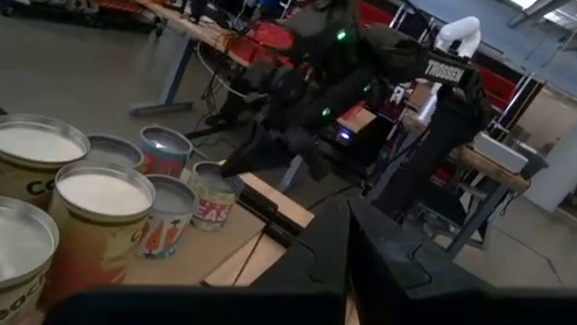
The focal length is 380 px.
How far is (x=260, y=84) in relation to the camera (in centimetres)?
40.2

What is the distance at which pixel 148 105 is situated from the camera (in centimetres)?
300.6

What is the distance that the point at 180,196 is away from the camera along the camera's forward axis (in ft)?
1.299

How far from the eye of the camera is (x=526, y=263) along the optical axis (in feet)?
12.176

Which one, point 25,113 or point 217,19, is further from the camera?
point 217,19

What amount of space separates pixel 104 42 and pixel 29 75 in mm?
1292

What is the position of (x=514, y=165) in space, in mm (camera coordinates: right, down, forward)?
(1282, 21, 2039)

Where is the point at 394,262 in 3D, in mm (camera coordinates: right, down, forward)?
(19, 18, 66)

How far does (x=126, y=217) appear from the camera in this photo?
0.269 meters

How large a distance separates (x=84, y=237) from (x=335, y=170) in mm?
3477

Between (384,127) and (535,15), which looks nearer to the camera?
(384,127)

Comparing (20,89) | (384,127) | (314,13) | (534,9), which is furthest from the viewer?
(534,9)

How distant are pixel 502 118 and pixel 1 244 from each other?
15.672ft

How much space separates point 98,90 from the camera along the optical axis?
2883 millimetres

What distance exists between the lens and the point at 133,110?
9.232 feet

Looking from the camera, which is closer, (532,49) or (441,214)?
(441,214)

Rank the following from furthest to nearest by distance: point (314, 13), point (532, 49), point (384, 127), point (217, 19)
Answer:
point (532, 49) > point (384, 127) > point (217, 19) > point (314, 13)

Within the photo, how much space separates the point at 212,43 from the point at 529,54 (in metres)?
4.155

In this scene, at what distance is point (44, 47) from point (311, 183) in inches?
93.71

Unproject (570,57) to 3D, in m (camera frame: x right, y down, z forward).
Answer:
(3.542, -1.315, 4.405)

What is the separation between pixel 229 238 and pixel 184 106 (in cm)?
299.6

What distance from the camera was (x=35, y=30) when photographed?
326.0 cm

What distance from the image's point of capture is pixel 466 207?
9.209 feet
